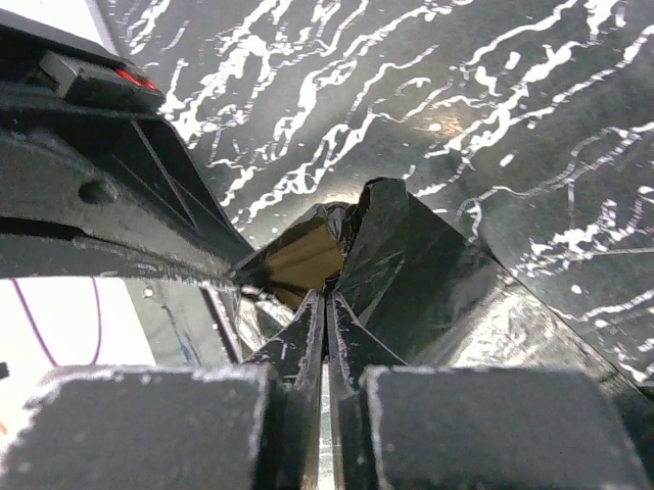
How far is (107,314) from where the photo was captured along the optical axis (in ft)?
1.750

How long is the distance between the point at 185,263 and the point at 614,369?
11.20 inches

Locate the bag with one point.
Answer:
[429,265]

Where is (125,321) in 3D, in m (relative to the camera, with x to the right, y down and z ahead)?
(-0.267, 0.093, 0.516)

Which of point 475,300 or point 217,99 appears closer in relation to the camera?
point 475,300

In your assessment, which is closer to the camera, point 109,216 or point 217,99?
point 109,216

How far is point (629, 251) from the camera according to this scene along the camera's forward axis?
0.846 ft

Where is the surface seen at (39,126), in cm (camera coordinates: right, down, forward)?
(-7.7, -3.2, 10.4)

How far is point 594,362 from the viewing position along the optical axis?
0.897 feet

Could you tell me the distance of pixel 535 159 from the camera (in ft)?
0.917

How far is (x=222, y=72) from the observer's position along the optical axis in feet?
1.335

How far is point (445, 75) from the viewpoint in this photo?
0.304m

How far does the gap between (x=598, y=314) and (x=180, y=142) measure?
0.280 metres

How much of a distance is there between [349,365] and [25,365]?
0.797m

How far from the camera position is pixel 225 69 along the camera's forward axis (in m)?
0.405

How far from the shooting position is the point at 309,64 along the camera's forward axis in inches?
14.12

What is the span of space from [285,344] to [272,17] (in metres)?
0.371
